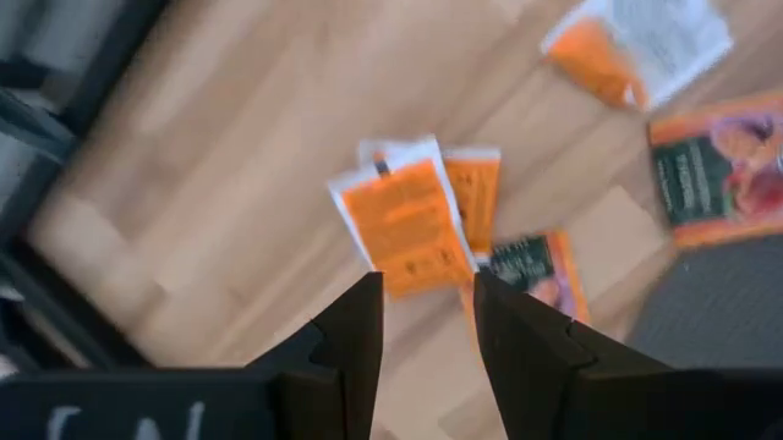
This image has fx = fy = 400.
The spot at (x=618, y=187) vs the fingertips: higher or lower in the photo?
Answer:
higher
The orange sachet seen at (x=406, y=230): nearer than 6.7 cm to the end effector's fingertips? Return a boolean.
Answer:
false
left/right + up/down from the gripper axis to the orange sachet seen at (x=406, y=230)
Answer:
0.4 cm left / 2.3 cm down
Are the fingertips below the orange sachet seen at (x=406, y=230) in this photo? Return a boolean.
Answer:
true
